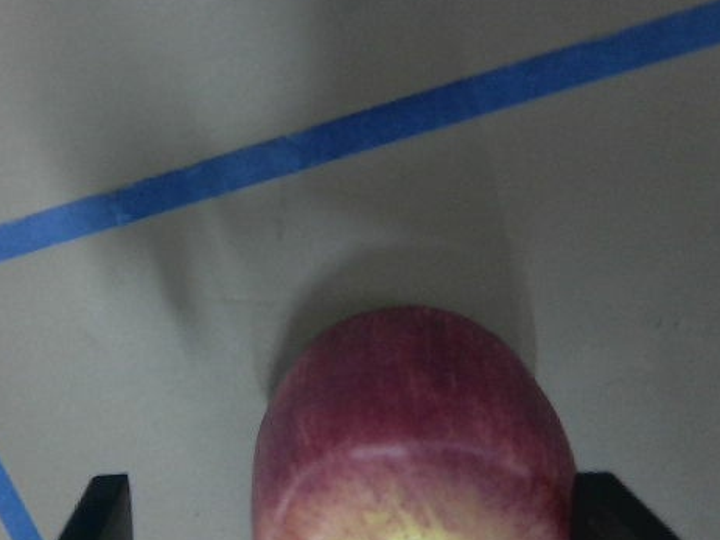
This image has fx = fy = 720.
### The apple is to the right of the end effector, true? Yes or no?
yes

